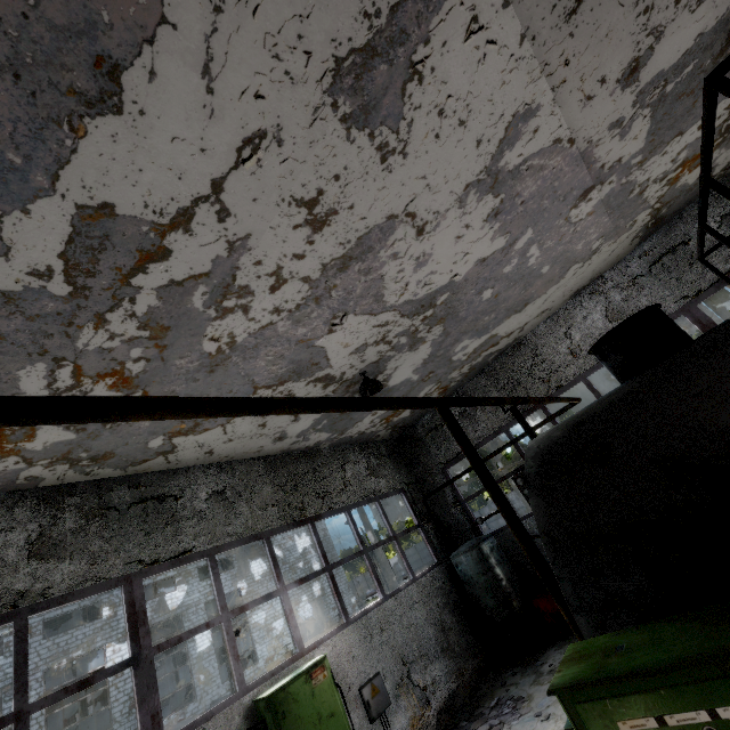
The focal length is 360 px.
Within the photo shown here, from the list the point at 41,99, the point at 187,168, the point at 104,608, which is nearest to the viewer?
the point at 41,99

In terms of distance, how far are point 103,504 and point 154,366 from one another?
3459 mm

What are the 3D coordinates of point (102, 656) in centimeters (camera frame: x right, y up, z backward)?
(-2508, -2780, -3481)

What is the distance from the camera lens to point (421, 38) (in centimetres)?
328

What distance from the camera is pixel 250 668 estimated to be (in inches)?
1030

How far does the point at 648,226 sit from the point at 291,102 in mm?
9093

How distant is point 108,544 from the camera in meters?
6.34

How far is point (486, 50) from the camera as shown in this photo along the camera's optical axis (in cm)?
363

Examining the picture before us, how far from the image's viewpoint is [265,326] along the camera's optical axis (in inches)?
216

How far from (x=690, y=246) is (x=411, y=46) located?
8.94 meters

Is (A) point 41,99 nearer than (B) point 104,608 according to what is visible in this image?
Yes

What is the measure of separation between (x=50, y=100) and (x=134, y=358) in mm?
3011

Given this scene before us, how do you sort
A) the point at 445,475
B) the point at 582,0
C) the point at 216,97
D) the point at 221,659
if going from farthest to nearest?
the point at 221,659 > the point at 445,475 > the point at 582,0 > the point at 216,97

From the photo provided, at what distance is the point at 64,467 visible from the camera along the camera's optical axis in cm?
610

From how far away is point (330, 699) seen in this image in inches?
257

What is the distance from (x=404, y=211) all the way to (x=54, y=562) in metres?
7.55

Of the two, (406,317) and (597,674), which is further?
(406,317)

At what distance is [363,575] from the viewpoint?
56.4 meters

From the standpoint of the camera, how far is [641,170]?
6.55 meters

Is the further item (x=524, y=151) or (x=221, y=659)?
(x=221, y=659)

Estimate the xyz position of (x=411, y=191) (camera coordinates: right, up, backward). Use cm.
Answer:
(59, 221, -463)

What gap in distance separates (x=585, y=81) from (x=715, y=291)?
22.1ft

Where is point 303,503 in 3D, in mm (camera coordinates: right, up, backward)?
(-1567, -3560, -9375)
